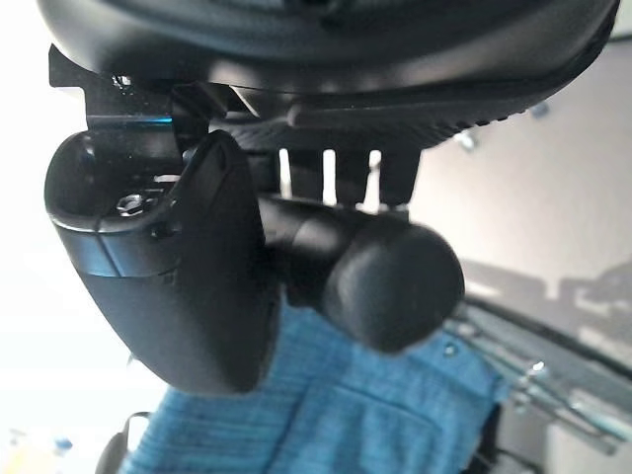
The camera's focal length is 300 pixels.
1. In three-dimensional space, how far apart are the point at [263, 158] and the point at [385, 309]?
About 67mm
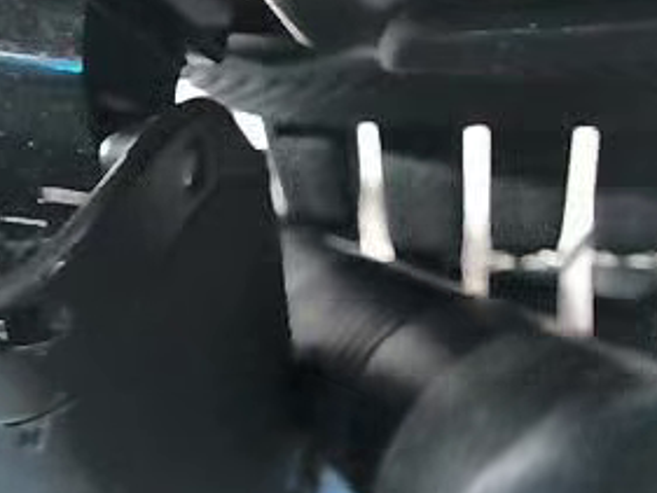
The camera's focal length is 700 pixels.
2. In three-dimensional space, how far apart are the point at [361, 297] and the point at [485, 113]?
About 28mm
